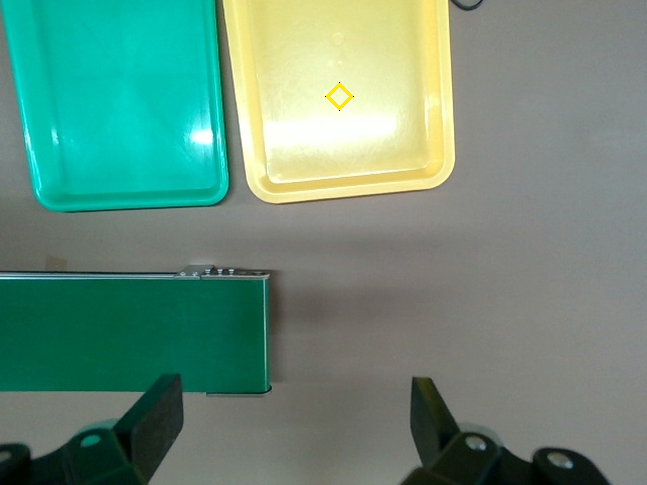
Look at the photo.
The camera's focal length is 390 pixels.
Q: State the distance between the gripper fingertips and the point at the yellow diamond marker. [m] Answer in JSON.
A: {"answer_m": 0.423}
